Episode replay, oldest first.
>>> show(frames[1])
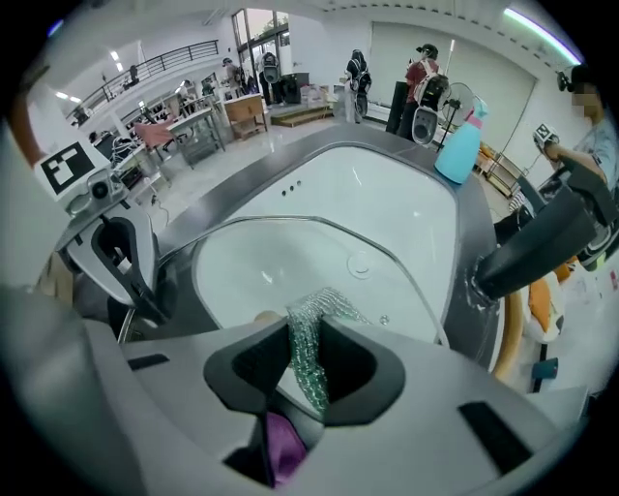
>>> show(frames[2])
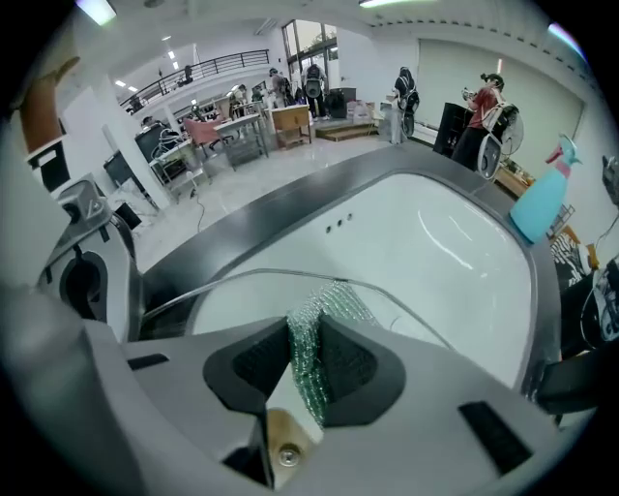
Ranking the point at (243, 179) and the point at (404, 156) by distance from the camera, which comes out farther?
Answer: The point at (243, 179).
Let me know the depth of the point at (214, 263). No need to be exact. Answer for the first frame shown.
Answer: 18 cm.
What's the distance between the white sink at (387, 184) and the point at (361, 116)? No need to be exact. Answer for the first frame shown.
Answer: 346 cm.
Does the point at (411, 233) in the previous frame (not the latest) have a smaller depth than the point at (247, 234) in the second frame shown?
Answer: No.
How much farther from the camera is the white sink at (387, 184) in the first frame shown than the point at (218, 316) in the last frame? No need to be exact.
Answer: 18 cm.
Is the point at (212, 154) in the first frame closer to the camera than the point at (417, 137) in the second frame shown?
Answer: Yes.
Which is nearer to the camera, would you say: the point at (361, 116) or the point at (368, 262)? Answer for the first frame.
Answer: The point at (368, 262).
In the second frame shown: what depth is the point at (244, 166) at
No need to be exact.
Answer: 223 cm.
